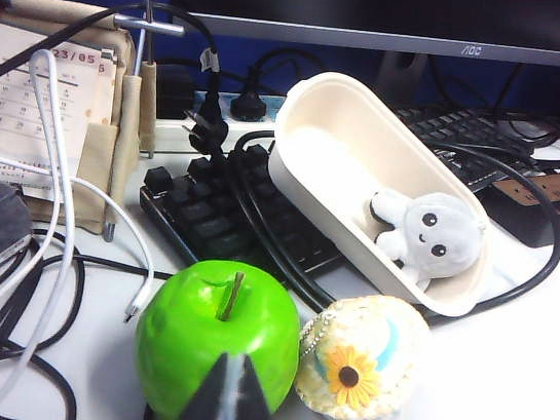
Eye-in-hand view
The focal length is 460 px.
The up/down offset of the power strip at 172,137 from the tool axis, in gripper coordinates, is 0.110 meters down.
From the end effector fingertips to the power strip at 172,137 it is 0.383 meters.
